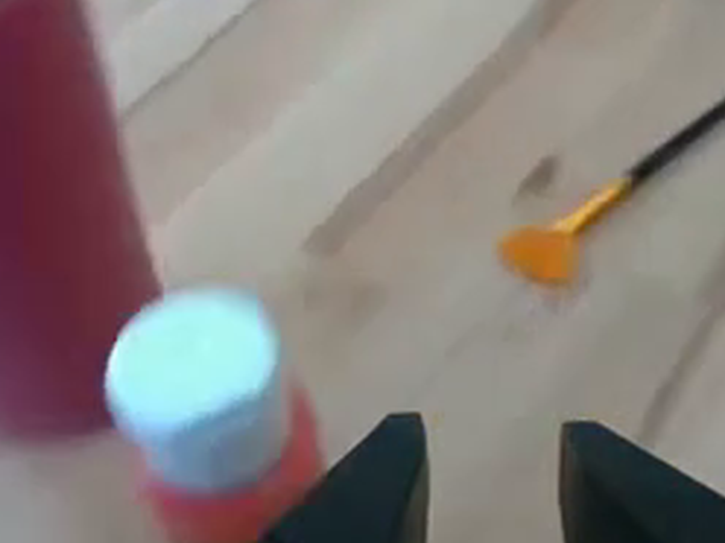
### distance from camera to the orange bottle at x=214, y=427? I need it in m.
About 0.14 m.

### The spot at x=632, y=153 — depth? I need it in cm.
About 31 cm.

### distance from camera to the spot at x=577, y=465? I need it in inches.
About 4 in.

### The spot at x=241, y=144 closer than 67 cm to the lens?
Yes.

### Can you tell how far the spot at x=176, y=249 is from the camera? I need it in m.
About 0.30 m.

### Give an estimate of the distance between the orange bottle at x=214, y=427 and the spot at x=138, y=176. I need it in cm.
About 19 cm.

